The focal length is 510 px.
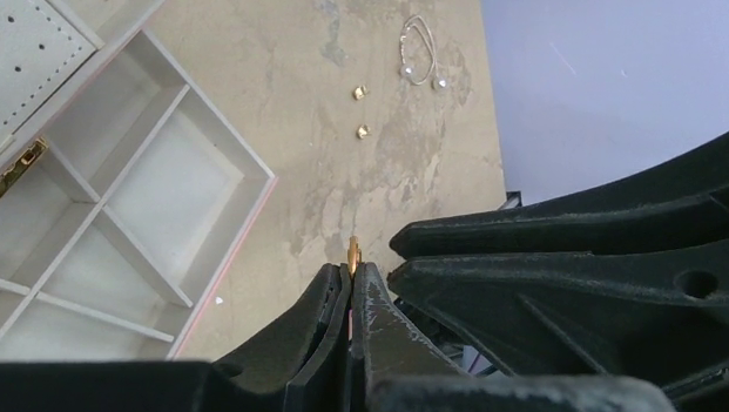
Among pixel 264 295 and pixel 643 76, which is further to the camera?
pixel 643 76

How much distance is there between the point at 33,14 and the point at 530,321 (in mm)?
200

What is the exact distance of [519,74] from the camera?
2.353 feet

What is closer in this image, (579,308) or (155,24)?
(579,308)

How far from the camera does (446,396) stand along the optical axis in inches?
1.27

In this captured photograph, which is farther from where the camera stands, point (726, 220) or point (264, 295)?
point (264, 295)

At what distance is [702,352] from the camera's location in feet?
0.448

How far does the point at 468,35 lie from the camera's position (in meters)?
0.658

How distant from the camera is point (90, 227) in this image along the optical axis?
261 mm

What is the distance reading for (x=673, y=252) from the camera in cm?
13.4

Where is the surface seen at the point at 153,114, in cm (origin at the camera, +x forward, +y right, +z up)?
(27.5, -11.5, 5.0)

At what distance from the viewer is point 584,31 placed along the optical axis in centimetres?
65.3

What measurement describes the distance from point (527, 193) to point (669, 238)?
0.637 meters

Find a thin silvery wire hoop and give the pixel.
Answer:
[430, 49]

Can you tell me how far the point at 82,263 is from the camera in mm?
259

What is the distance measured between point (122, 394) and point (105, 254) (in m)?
0.265

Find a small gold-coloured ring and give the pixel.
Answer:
(352, 247)

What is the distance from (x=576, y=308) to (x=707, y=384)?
42 mm

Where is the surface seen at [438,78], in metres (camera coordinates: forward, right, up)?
(0.584, 0.087, 0.150)
